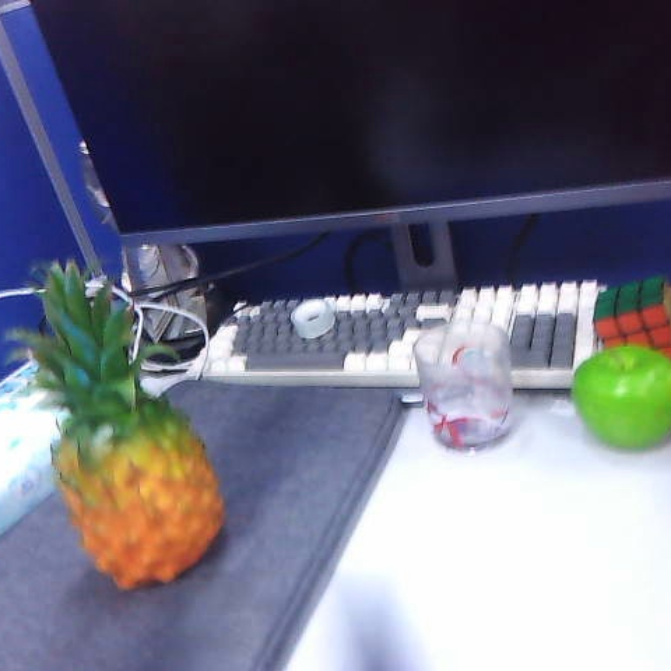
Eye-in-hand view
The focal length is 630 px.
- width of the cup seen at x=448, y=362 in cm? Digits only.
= 7.0
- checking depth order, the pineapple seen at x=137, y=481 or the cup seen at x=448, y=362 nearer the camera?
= pineapple
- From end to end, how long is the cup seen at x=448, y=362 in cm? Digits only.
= 10.7
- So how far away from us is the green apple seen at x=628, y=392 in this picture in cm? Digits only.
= 46.6
